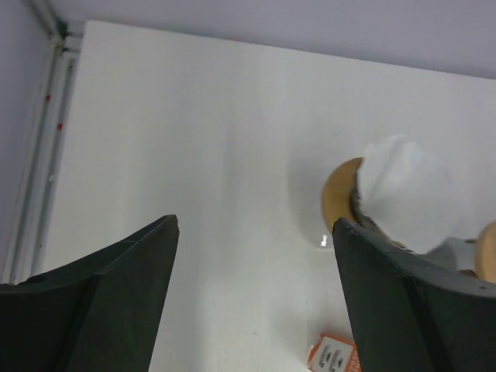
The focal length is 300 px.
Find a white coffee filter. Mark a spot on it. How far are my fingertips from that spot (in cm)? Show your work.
Where the fingertips would meet: pixel (253, 225), depth ≈ 14.9 cm
White coffee filter: pixel (407, 193), depth ≈ 30.0 cm
Ahead = object depth - fingertip depth = 30.0 - 14.9 = 15.1 cm
Right of the fingertips ≈ 15.4 cm
Down from the fingertips ≈ -1.2 cm
Total distance = sqrt(ahead^2 + right^2 + down^2) = sqrt(15.1^2 + 15.4^2 + (-1.2)^2) = 21.6 cm
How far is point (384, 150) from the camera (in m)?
0.297
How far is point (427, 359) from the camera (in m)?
0.069
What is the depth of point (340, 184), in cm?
35.2
